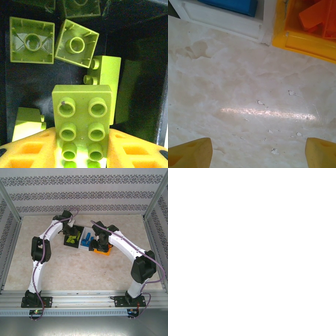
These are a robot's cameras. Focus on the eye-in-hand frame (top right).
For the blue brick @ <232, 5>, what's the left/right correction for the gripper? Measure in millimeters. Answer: 28 mm to the left.
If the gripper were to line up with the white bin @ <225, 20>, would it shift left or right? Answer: Left.
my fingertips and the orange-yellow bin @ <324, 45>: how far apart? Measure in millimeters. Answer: About 118 mm.
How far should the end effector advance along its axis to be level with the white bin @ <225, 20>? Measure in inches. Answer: About 4.4 in.
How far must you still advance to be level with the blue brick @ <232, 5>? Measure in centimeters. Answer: About 11.7 cm.
